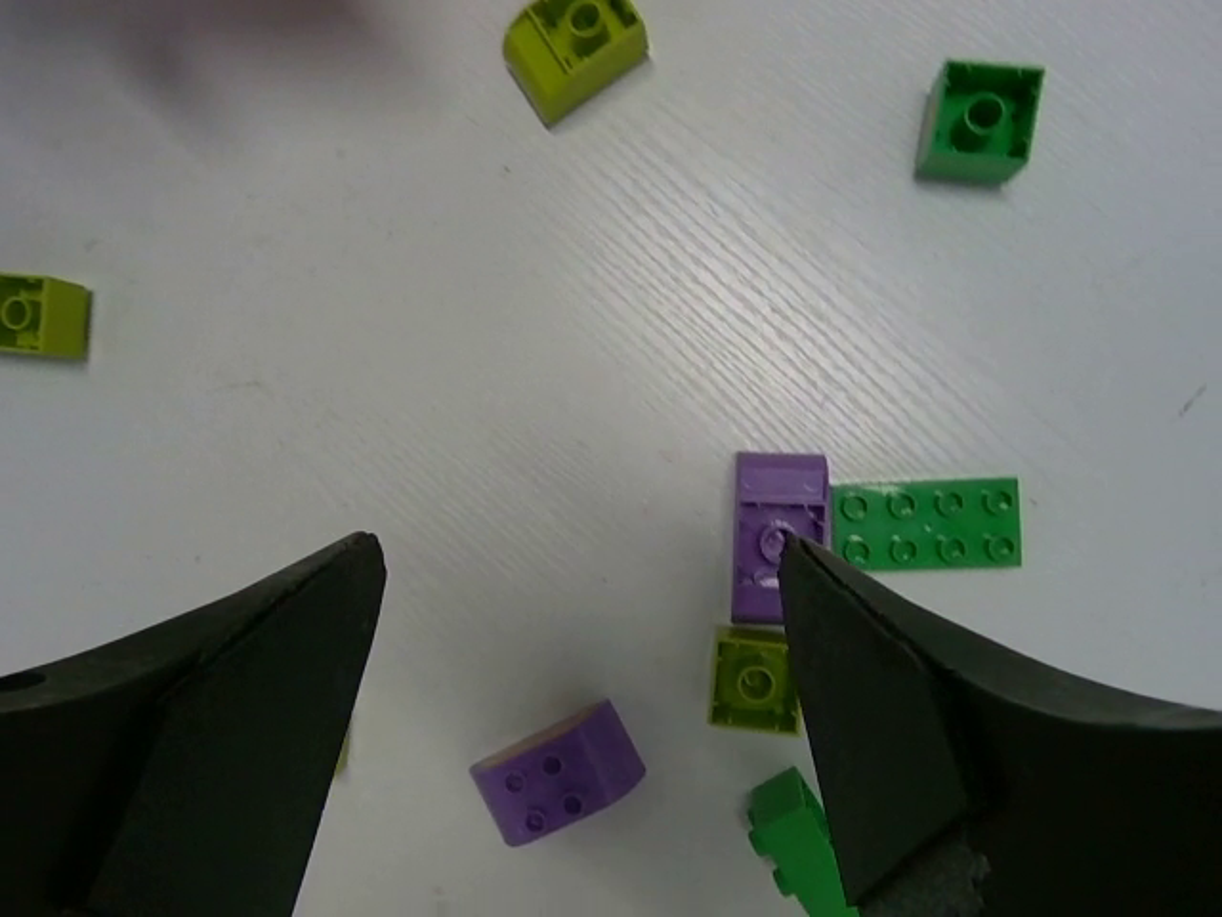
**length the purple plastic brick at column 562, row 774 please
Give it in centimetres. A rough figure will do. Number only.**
6

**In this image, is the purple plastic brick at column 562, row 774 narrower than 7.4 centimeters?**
Yep.

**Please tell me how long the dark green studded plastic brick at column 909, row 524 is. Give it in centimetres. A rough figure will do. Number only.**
6

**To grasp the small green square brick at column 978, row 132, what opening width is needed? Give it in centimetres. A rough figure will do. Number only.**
3

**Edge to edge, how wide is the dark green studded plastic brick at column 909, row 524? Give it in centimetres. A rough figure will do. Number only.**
3

